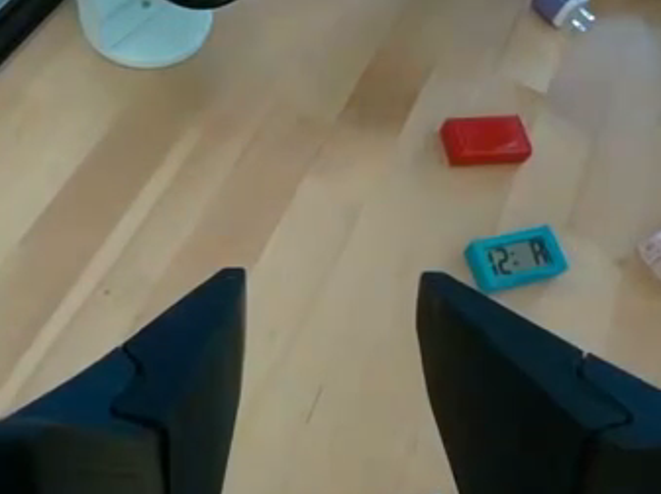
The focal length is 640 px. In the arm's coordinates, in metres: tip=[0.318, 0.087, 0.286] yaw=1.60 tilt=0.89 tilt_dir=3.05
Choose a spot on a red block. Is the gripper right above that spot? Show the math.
Red block: pixel (485, 140)
Where the gripper would land: (218, 483)
Gap right in the image ~ 0.191 m
Gap up in the image ~ 0.236 m
Image right, in the arm's axes = (cos(yaw), sin(yaw)) = (cos(1.60), sin(1.60)) = (-0.029, 1.000)
Image up, in the arm's axes = (-sin(yaw), cos(yaw)) = (-1.000, -0.029)
Move = gap right * image right + gap up * image up = 0.191 * (-0.029, 1.000) + 0.236 * (-1.000, -0.029) = (-0.242, 0.184) m
Goal = tip + move = (0.318, 0.087) + (-0.242, 0.184) = (0.076, 0.271) m
Distance to move = sqrt((-0.242)**2 + 0.184**2) = 0.304 m
Lined up (within 0.02 m)? 0.304 >= 0.02, so no
